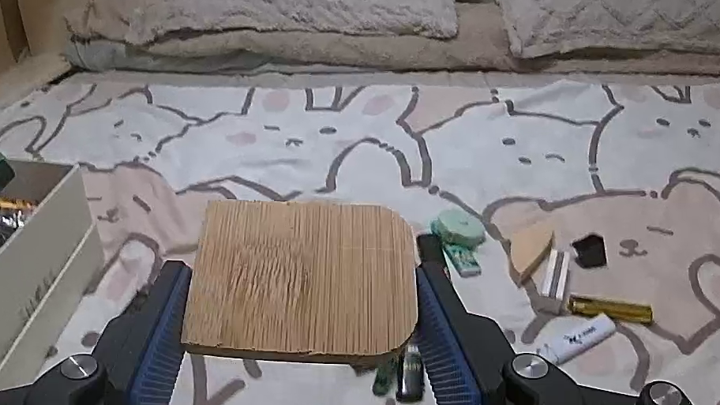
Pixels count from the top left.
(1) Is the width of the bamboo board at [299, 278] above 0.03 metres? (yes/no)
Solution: Yes.
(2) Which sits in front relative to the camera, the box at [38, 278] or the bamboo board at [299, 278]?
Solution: The bamboo board.
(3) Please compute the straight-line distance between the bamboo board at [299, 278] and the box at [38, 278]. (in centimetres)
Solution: 35.4 centimetres.
